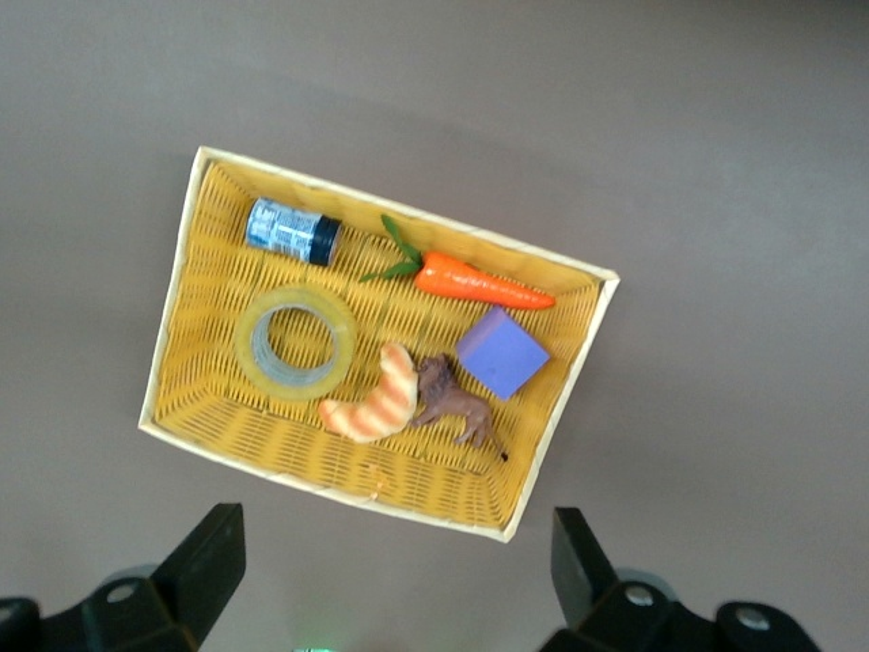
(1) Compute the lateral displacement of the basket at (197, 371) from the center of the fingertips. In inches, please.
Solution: left by 9.3
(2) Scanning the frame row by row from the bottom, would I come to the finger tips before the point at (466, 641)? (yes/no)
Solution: no
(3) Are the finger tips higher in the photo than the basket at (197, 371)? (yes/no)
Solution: no
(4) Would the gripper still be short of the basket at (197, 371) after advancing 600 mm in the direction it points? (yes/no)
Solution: no
